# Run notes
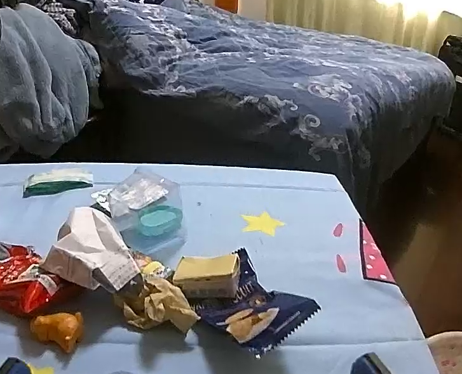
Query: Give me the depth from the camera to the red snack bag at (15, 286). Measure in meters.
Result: about 0.272 metres
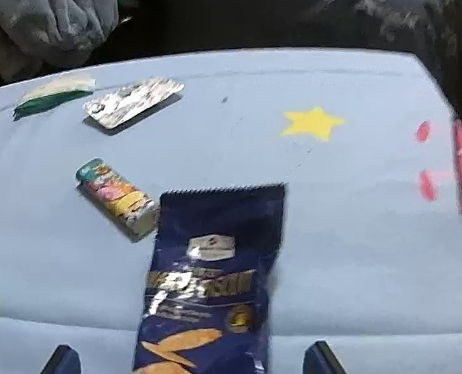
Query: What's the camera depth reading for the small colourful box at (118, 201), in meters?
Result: about 0.232 metres
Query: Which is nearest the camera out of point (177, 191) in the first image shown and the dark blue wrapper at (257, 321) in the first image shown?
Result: the dark blue wrapper at (257, 321) in the first image shown
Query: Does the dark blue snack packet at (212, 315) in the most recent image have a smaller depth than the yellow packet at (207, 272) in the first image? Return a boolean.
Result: true
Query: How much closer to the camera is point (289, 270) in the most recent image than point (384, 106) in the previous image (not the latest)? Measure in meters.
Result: 0.653 metres
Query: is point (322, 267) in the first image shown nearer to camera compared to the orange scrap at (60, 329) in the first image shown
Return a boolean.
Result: false
